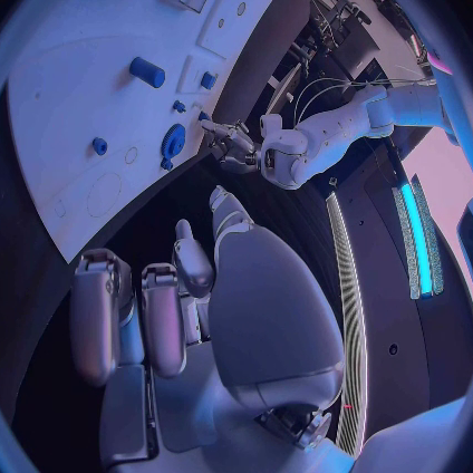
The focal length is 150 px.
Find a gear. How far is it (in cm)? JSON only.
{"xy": [172, 142], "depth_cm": 24.4}
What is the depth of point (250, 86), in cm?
40.0
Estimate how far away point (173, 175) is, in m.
0.38
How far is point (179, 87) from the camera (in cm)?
17.3
